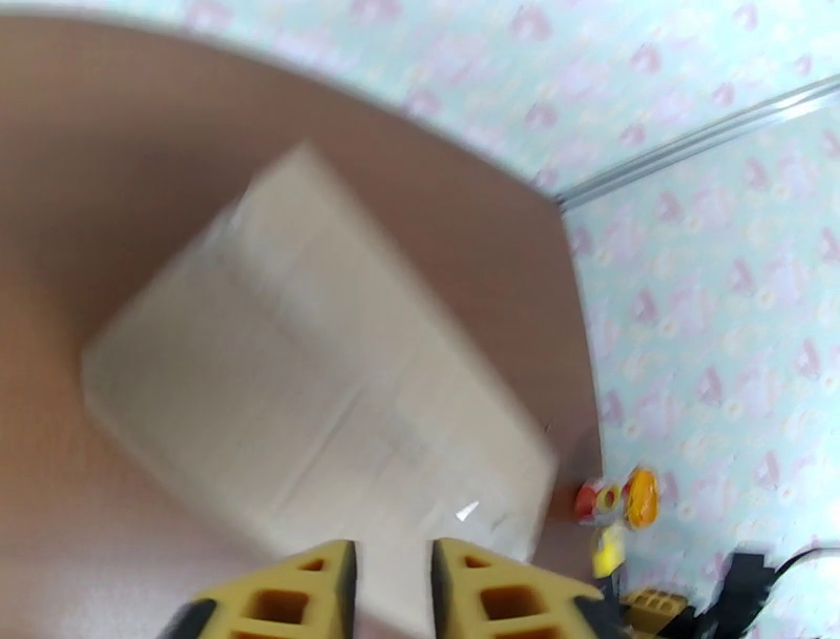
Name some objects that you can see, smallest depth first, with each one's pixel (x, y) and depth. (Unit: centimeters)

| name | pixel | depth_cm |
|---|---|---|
| cardboard box | [289, 375] | 16.0 |
| yellow plastic object | [608, 550] | 22.6 |
| yellow plastic object | [650, 611] | 23.5 |
| yellow plastic object | [642, 491] | 50.0 |

